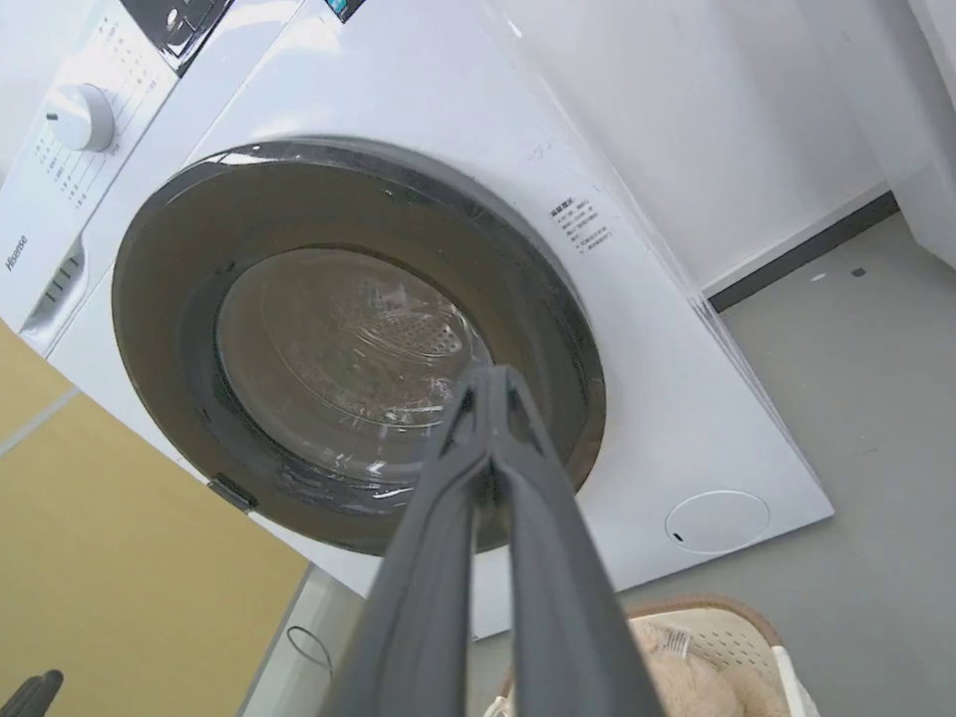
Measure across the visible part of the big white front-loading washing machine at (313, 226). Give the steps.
True span ≈ 82.2 cm
Edge pixels: (80, 48), (734, 548)
Span in the image = √((734 - 80)² + (548 - 48)²) = 823 px
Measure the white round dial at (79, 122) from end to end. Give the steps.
True span ≈ 5.2 cm
Edge pixels: (79, 85), (79, 150)
Span in the image = 150 - 85 = 65 px
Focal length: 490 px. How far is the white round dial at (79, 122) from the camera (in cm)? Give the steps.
Distance = focal length · true span / span in the image = 490 · 5.2 / 65 = 39.2 cm
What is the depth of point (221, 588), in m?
1.094
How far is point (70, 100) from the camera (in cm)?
39.2
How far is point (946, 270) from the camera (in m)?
0.675
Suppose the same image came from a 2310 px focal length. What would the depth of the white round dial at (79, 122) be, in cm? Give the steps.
Distance = focal length · true span / span in the image = 2310 · 5.2 / 65 = 184.8 cm
